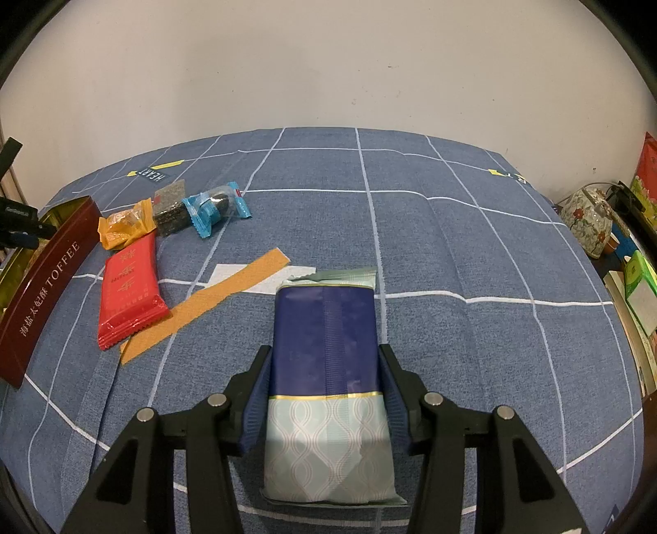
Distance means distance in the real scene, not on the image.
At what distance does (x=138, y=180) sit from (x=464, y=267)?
466 millimetres

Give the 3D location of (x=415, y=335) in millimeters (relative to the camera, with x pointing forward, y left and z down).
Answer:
(134, -52, 29)

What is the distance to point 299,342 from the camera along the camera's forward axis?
11.2 cm

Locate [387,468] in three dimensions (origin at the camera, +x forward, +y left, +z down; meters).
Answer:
(0.080, -0.026, 0.075)

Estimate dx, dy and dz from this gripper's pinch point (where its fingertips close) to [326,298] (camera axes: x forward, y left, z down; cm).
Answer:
(-0.3, 0.0, -2.9)

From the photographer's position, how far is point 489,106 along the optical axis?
0.30 metres

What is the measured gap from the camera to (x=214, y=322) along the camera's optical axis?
0.14 m

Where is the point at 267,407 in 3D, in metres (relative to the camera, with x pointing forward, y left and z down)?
(0.097, 0.024, 0.053)

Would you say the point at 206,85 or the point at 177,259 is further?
the point at 206,85

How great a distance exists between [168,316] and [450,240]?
0.22m

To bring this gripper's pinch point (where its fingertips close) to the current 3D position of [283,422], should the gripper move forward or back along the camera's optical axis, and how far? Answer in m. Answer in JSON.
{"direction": "back", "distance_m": 0.037}

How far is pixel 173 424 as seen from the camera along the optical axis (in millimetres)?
65

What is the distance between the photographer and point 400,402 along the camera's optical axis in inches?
3.11

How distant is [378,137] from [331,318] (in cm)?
35.3

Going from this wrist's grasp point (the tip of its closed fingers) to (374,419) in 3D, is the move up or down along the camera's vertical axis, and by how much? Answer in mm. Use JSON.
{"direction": "down", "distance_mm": 19}

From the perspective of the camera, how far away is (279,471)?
0.08 m

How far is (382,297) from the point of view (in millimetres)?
152

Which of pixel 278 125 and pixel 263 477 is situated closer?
pixel 263 477

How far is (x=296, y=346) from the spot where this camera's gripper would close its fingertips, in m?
0.02

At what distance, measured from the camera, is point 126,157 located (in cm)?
41.4

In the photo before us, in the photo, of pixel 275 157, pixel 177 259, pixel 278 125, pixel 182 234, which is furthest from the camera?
pixel 278 125

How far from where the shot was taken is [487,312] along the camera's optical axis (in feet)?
0.46

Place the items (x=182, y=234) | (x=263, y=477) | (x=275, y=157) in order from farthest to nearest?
(x=275, y=157) > (x=182, y=234) > (x=263, y=477)

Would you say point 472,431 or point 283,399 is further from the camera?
point 283,399

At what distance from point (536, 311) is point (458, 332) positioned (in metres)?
0.08

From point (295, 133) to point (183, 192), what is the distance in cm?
25.2

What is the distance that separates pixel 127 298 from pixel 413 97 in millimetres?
481
